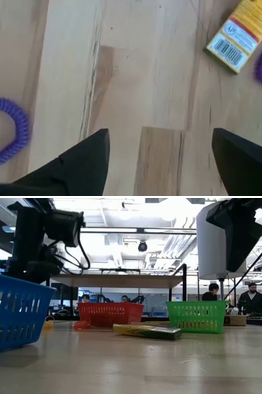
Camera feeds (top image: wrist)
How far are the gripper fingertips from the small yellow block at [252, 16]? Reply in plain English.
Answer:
145 millimeters from the fingertips.
